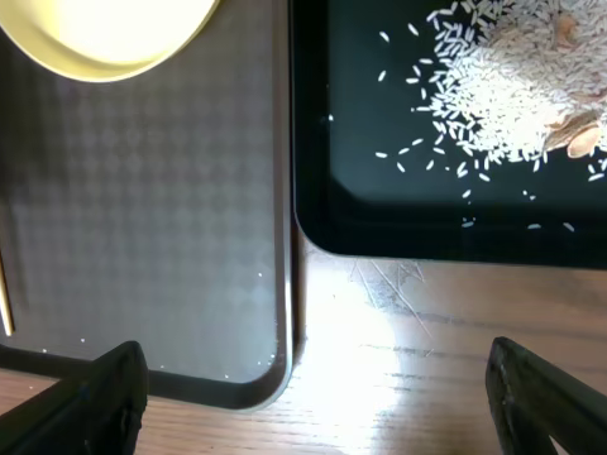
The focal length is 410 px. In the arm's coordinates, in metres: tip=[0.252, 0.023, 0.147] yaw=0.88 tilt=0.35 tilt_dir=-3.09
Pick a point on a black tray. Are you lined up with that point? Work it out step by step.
Black tray: at (376, 210)
Spot straight below the gripper: (366, 252)
Gap right in the picture: about 0.002 m
Gap up in the picture: about 0.018 m
Picture right, in the arm's axes = (cos(yaw), sin(yaw)) = (cos(0.88), sin(0.88)) = (0.637, 0.771)
Picture up, in the arm's axes = (-sin(yaw), cos(yaw)) = (-0.771, 0.637)
Move = gap right * picture right + gap up * picture up = 0.002 * (0.637, 0.771) + 0.018 * (-0.771, 0.637) = (-0.013, 0.013) m
New position = tip + move = (0.252, 0.023) + (-0.013, 0.013) = (0.239, 0.036) m
Distance to move = sqrt((-0.013)^2 + 0.013^2) = 0.018 m
Lined up (within 0.02 m)? 0.018 < 0.02, so yes
